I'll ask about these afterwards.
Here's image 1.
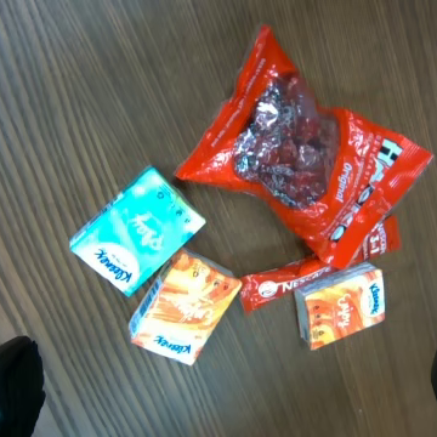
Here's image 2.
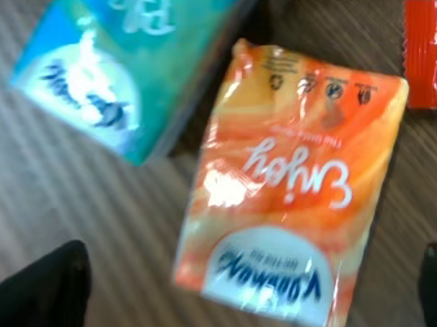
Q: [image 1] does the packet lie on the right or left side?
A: left
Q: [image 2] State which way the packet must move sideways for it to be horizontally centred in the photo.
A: left
